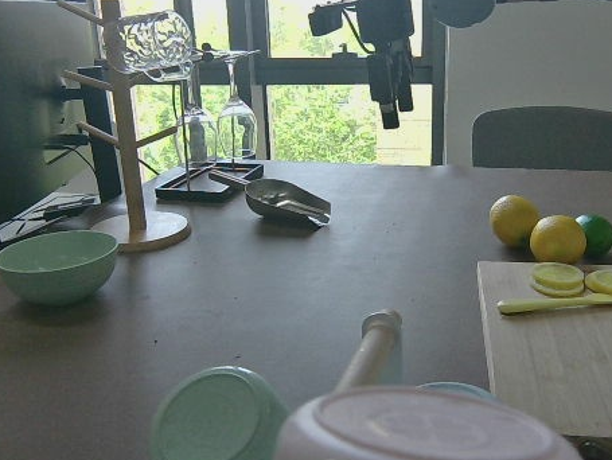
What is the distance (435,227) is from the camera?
37.06 inches

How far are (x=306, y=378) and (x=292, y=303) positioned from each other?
158 mm

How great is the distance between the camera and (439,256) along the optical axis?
0.84m

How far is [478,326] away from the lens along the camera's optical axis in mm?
648

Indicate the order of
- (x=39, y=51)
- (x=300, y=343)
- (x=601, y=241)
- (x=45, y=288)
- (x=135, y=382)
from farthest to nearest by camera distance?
(x=39, y=51) → (x=601, y=241) → (x=45, y=288) → (x=300, y=343) → (x=135, y=382)

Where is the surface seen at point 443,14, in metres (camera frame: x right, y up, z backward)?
(0.166, 0.262, -0.740)

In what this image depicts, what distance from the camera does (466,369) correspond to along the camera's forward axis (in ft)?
1.88

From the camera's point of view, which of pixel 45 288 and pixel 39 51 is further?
pixel 39 51

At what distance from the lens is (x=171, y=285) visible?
0.79 meters

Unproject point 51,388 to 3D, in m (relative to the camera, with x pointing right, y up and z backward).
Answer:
(-0.228, -0.142, -0.588)

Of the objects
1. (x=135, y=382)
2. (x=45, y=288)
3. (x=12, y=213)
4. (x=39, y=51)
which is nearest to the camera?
(x=135, y=382)

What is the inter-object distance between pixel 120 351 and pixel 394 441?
58.6 cm

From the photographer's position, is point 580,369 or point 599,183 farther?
point 599,183

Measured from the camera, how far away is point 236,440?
262mm

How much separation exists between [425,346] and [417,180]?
0.63 metres

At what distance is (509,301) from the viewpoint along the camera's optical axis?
0.65 m

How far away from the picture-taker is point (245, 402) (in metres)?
0.27

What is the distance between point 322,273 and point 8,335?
1.166 ft

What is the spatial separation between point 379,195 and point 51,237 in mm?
547

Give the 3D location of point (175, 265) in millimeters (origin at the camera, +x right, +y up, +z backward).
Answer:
(-174, -47, -855)

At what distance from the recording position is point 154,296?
2.513ft

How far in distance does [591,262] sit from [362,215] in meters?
0.36

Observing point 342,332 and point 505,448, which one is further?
point 342,332
